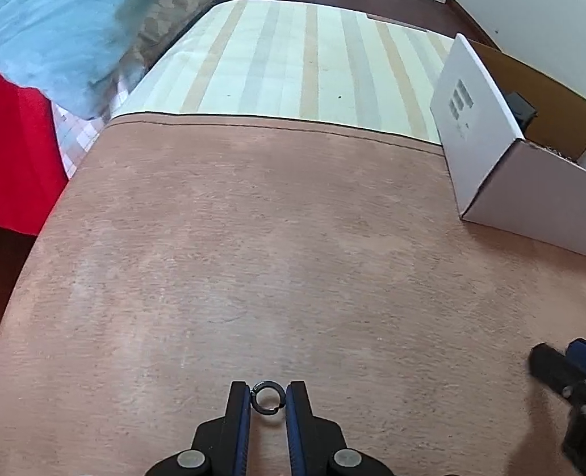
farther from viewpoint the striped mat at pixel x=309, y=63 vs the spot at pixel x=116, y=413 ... striped mat at pixel x=309, y=63
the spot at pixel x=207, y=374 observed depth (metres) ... 0.137
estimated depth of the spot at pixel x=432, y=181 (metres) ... 0.211
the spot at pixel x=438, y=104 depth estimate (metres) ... 0.237
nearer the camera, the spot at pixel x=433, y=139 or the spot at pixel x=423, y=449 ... spot at pixel x=423, y=449
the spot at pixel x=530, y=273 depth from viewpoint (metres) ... 0.183
